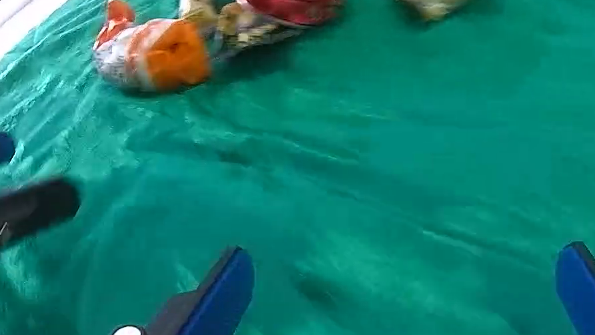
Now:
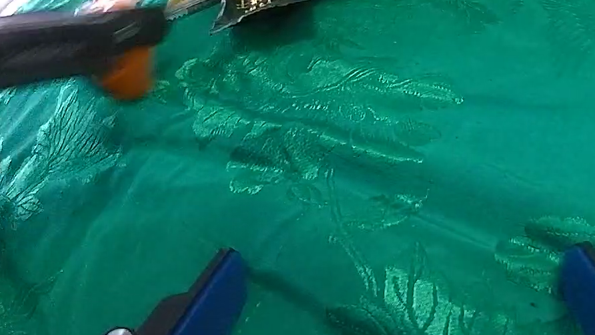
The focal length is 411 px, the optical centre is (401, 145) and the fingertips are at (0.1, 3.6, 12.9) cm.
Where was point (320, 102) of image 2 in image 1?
[297, 122]
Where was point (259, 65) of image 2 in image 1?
[248, 90]
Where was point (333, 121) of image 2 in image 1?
[307, 137]
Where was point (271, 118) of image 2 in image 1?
[257, 133]
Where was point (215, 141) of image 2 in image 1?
[212, 152]
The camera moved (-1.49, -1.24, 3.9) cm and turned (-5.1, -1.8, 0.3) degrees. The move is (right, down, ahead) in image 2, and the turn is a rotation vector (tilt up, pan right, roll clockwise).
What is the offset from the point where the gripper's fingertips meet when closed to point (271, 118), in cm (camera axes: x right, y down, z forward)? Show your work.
Match in image 1: (257, 133)
Lens distortion: small
Without the rotation = (257, 133) rotated by (5.1, 1.8, -0.3) degrees = (270, 97)
Parallax in y = 97 - 118 = -21 px
Pixels from centre = 97 - 145 = -48 px
Depth = (focal length × move down - pixels from centre × move ahead) / parallax = (411 × (-1.24) - (-48) × 3.9) / (-21) = (-509.64 - (-187.2)) / (-21) = -322.44 / (-21) = 15.4 cm
Right of the camera ≈ -5.1 cm
Down from the camera ≈ -1.0 cm
From the fingertips = (right, down, depth) - fingertips = (-5.1, -1.0, 15.4) - (0.1, 3.6, 12.9) = (-5.2, -4.6, 2.5) cm
Between the fingers? no
